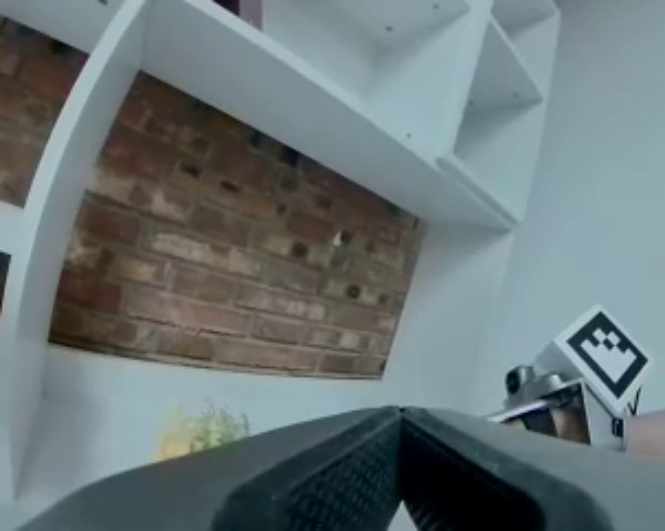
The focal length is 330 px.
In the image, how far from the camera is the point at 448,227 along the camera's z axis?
75.8 cm

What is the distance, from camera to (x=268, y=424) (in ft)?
2.044

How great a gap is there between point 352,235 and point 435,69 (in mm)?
404

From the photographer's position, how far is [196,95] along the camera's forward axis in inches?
18.67

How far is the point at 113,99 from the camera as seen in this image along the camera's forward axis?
1.125ft

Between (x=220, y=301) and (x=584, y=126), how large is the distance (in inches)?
44.75

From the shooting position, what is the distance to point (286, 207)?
668mm

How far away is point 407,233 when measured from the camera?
864 millimetres

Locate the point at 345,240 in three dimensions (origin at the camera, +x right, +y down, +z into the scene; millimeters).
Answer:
(29, -58, 760)

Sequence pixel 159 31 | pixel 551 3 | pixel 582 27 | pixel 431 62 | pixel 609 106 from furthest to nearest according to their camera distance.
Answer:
pixel 582 27 > pixel 609 106 > pixel 551 3 > pixel 431 62 > pixel 159 31

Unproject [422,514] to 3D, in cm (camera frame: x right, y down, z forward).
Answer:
(2.7, 8.4, 9.4)

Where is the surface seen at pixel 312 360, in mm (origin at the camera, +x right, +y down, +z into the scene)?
(-49, 222, 762)

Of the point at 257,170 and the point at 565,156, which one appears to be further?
the point at 565,156

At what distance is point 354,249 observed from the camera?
77.7 cm

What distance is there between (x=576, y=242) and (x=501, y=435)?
94.4 centimetres

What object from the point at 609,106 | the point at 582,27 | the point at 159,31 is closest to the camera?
the point at 159,31

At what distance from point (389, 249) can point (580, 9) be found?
1.256 metres

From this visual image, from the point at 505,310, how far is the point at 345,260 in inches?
20.86

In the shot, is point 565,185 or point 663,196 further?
point 565,185

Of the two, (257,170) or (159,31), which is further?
(257,170)

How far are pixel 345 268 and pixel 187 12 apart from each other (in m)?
0.593

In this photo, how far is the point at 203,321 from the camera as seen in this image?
2.017 feet

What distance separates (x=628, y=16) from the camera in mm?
698
